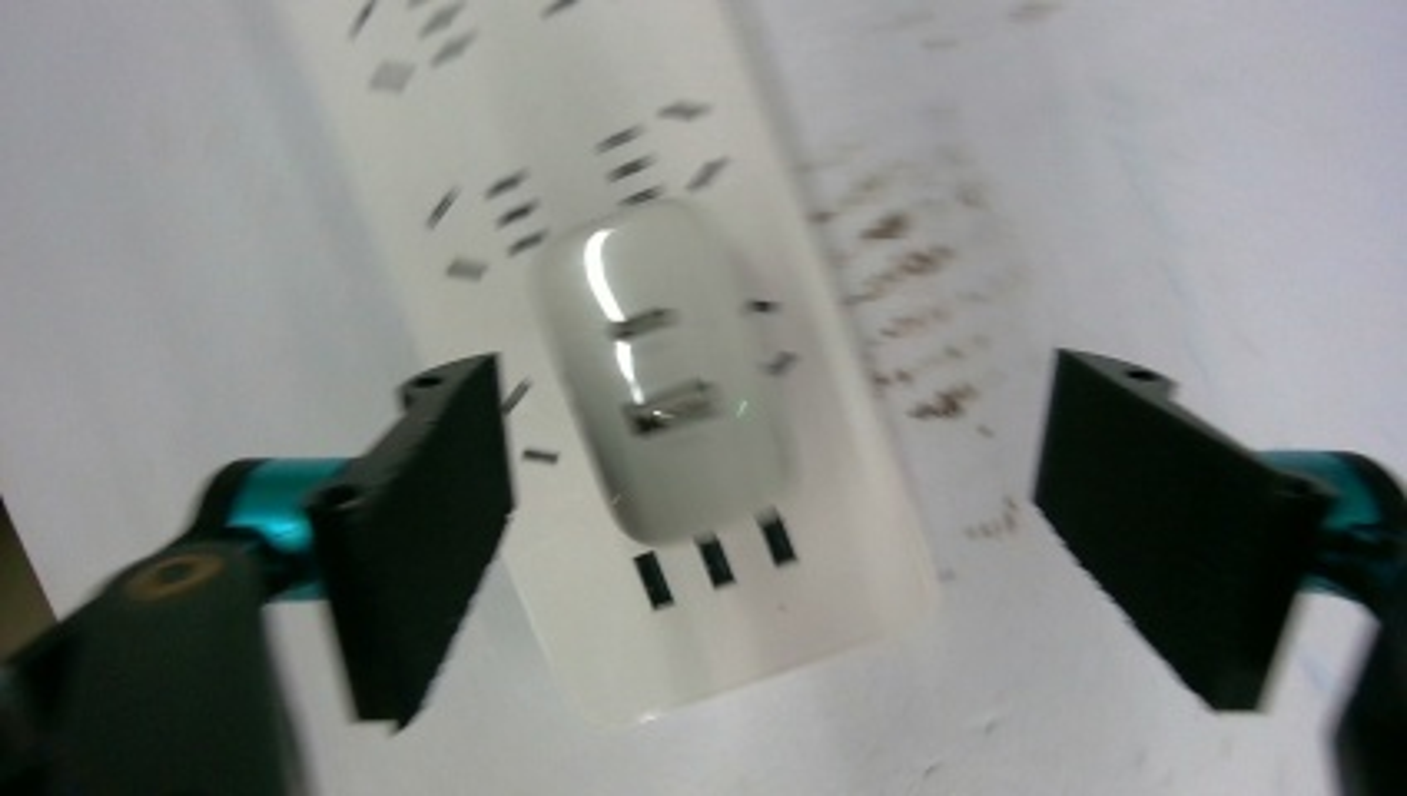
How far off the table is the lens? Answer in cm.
17.8

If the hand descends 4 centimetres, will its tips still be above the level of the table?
Yep.

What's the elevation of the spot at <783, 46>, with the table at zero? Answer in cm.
0.0

